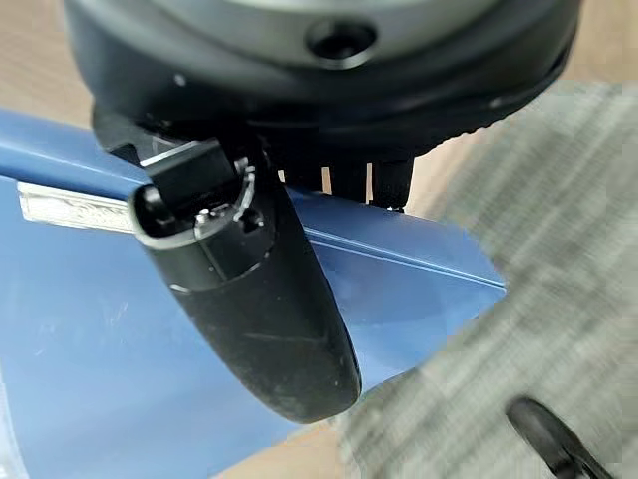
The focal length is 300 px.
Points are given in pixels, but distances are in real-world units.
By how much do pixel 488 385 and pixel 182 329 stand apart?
655mm

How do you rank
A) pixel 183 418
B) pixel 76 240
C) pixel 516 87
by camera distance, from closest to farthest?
pixel 516 87 → pixel 76 240 → pixel 183 418

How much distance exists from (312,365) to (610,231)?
64.4cm

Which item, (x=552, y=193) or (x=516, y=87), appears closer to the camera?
(x=516, y=87)

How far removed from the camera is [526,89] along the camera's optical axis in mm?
62

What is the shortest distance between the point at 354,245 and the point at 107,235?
7.8 centimetres

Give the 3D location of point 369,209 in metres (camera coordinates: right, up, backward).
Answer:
(0.021, 0.017, -0.125)

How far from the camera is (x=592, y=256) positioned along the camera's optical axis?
1.682 ft

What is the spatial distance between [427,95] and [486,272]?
121 mm

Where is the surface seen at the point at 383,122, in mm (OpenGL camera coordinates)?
(13, 26, -62)

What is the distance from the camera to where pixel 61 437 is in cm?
15.3

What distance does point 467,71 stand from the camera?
5.3cm

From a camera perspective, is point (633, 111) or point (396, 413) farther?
point (396, 413)

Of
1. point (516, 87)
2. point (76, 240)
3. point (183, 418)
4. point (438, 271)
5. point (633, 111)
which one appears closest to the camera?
point (516, 87)

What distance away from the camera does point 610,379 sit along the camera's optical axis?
1.573 ft

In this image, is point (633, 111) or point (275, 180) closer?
point (275, 180)

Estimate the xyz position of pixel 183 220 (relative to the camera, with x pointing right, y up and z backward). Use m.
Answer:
(-0.028, 0.006, -0.062)

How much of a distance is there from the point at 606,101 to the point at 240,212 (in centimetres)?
73.9

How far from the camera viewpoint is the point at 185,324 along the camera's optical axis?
128mm

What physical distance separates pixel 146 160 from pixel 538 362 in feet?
2.255

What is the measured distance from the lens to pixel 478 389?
0.610 m

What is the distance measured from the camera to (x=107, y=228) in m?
0.088

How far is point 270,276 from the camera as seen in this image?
0.228 ft
